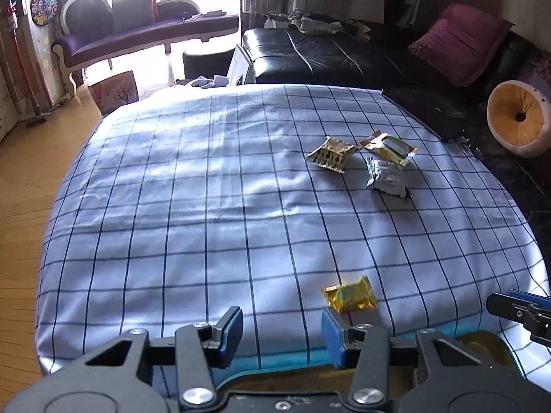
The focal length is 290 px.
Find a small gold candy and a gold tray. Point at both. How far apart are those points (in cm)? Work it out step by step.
Small gold candy: pixel (350, 298), depth ≈ 24.4 cm
Gold tray: pixel (480, 343), depth ≈ 24.6 cm
Offset in the image plane ≈ 16.3 cm
Depth offset = 24.6 - 24.4 = 0.2 cm
Distance = √(offset in the image plane² + depth offset²) = √(16.3² + 0.2²) = 16.3 cm
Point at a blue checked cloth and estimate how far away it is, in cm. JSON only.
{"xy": [200, 220], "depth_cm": 29.8}
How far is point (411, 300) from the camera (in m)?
0.265
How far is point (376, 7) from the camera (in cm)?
164.0
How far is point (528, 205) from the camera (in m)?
0.720
